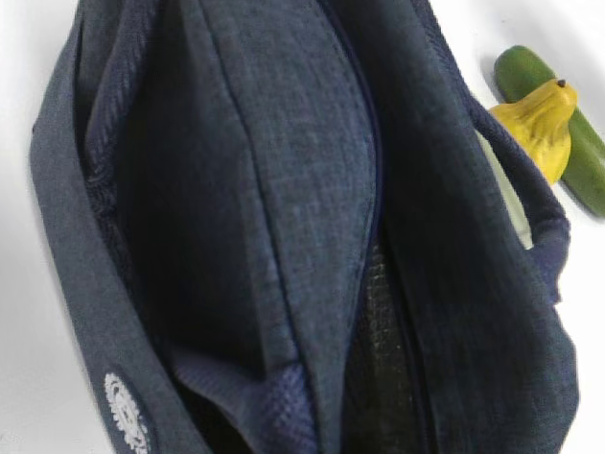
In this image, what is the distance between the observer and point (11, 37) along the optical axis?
11.44 inches

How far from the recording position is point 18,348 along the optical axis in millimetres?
246

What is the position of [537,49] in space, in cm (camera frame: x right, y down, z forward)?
(24.0, -18.2, 48.2)

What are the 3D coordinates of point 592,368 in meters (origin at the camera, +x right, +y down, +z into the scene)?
(0.232, 0.113, 0.385)

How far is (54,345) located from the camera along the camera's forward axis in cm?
25.2

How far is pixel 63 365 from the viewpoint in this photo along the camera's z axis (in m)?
0.252

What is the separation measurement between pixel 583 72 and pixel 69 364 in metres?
0.538

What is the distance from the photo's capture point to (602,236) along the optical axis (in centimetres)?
43.6

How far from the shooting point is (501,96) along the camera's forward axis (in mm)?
444

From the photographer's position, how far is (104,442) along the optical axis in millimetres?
249

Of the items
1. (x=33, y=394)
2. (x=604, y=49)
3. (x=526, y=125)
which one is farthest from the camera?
(x=604, y=49)

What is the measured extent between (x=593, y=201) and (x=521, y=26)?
19.4cm

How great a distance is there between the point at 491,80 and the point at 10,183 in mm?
400

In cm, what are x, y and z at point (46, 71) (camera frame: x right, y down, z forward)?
(-15.9, -9.6, 29.2)

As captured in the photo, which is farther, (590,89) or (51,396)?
(590,89)

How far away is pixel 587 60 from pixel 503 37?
0.370ft

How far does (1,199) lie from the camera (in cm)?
26.3

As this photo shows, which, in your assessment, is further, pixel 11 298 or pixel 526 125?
pixel 526 125

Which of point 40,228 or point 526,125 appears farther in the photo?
point 526,125

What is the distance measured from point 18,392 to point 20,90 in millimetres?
172

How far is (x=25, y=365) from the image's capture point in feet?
0.805

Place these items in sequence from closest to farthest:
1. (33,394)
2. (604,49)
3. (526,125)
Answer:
1. (33,394)
2. (526,125)
3. (604,49)

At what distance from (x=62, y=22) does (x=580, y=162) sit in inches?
16.63
